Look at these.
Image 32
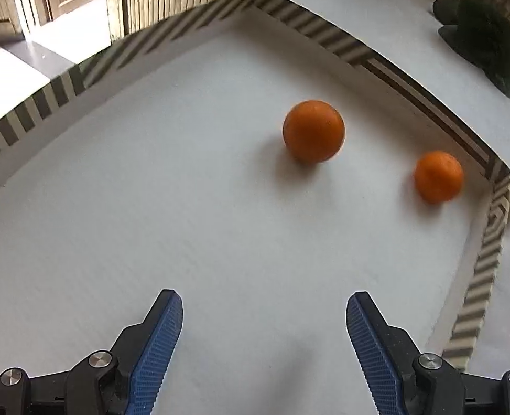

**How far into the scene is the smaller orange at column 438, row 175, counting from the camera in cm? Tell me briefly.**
Around 16.4 centimetres.

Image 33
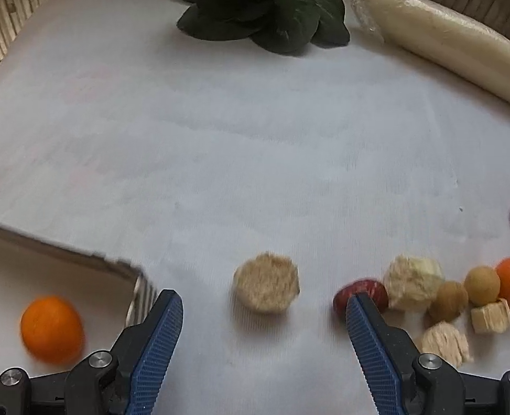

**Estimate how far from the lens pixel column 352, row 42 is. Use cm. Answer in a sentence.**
It's 27.8 centimetres away.

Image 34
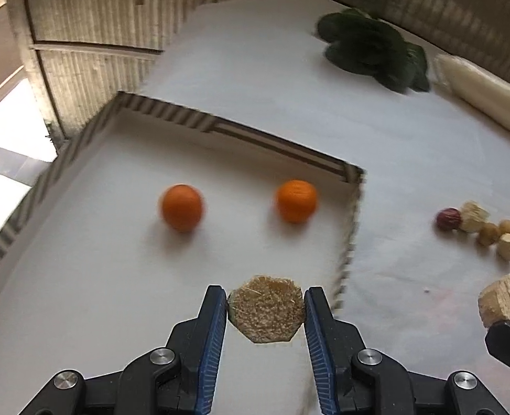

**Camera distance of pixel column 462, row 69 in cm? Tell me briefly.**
Around 37.4 centimetres.

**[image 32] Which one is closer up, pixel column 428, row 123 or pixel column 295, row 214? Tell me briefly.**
pixel column 295, row 214

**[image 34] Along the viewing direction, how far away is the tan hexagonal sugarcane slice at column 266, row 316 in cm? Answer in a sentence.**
I'd estimate 11.0 centimetres.

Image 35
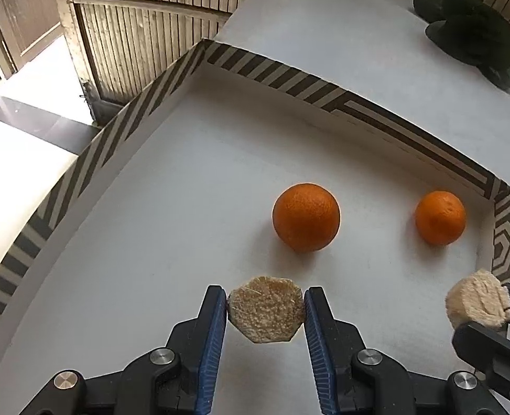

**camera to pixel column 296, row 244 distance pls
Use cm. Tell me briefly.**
14.9 centimetres, roughly.

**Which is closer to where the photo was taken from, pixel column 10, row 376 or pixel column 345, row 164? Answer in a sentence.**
The nearer one is pixel column 10, row 376.

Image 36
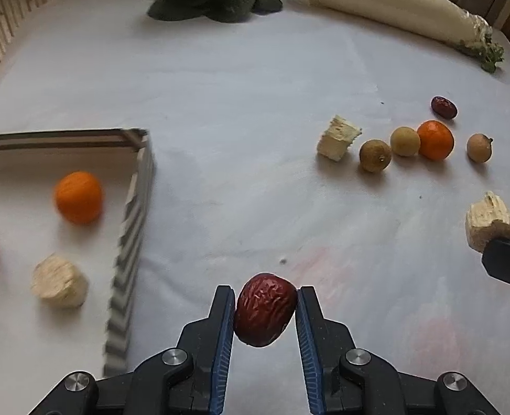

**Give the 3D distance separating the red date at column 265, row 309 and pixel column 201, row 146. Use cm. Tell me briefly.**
Roughly 14.4 centimetres.

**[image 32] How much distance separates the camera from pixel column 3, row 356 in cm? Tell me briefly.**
Close to 9.9 centimetres.

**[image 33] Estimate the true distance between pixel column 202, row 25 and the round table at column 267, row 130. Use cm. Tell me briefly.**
About 13.7 centimetres, straight-line.

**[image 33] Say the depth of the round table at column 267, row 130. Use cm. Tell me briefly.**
Estimated at 20.7 centimetres.

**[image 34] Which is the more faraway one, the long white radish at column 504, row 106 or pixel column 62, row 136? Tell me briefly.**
Pixel column 62, row 136.

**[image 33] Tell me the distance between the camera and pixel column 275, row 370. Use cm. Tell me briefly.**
13.7 centimetres, roughly.

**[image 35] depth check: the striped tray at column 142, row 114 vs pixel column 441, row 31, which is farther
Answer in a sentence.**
That would be pixel column 441, row 31.

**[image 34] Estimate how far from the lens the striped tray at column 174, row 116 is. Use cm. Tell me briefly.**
Around 26.2 centimetres.

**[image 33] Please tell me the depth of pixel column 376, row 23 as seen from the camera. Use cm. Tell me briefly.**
Close to 26.8 centimetres.

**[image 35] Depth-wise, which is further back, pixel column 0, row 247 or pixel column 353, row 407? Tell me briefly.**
Pixel column 0, row 247.

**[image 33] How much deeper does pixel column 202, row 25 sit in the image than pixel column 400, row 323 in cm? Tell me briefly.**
10.4 centimetres, approximately.

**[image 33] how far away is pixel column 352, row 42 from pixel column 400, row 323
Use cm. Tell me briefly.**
Best guess: 25.6 centimetres.

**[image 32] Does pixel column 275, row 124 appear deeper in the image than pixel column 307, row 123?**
Yes

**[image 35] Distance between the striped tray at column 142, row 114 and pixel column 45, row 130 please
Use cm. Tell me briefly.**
Around 131.3 centimetres.

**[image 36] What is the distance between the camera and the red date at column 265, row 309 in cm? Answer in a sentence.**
That's 10.8 centimetres.

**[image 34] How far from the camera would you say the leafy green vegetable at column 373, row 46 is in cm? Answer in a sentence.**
The camera is 38.3 centimetres from the leafy green vegetable at column 373, row 46.

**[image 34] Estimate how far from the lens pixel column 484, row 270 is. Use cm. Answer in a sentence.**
It's 24.5 centimetres away.

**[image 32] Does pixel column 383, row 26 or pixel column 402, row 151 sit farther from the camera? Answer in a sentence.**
Pixel column 383, row 26 is the farther one.

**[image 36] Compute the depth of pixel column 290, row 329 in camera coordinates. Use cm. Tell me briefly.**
16.5 centimetres from the camera.

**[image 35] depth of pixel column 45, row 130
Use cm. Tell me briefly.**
Around 114.4 centimetres.

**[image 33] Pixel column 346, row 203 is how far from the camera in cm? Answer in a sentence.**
It's about 18.6 centimetres away.

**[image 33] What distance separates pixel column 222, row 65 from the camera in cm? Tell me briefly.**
23.6 centimetres, roughly.

